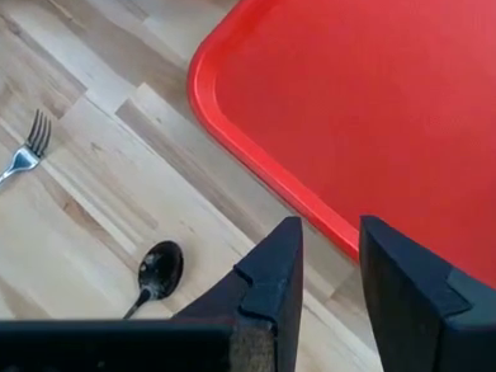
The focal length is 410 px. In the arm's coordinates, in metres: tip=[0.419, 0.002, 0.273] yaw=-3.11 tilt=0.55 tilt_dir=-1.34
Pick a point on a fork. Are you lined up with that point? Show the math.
Fork: at (27, 156)
Spot straight below the gripper: (341, 236)
Offset right in the image ~ -0.317 m
Offset up in the image ~ 0.077 m
Image right, in the arm's axes = (cos(yaw), sin(yaw)) = (cos(-3.11), sin(-3.11)) = (-1.000, -0.032)
Image up, in the arm's axes = (-sin(yaw), cos(yaw)) = (0.032, -1.000)
Move = offset right * image right + offset up * image up = -0.317 * (-1.000, -0.032) + 0.077 * (0.032, -1.000) = (0.319, -0.067) m
New position = tip + move = (0.419, 0.002) + (0.319, -0.067) = (0.738, -0.065) m
Length of the move = sqrt(0.319**2 + (-0.067)**2) = 0.326 m
Lined up (within 0.02 m)? 0.326 >= 0.02, so no
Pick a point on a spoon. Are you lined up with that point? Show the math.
Spoon: at (163, 263)
Spot straight below the gripper: (341, 236)
Offset right in the image ~ -0.158 m
Offset up in the image ~ -0.025 m
Image right, in the arm's axes = (cos(yaw), sin(yaw)) = (cos(-3.11), sin(-3.11)) = (-1.000, -0.032)
Image up, in the arm's axes = (-sin(yaw), cos(yaw)) = (0.032, -1.000)
Move = offset right * image right + offset up * image up = -0.158 * (-1.000, -0.032) + (-0.025) * (0.032, -1.000) = (0.157, 0.030) m
New position = tip + move = (0.419, 0.002) + (0.157, 0.030) = (0.576, 0.032) m
Length of the move = sqrt(0.157**2 + 0.030**2) = 0.160 m
Lined up (within 0.02 m)? 0.160 >= 0.02, so no
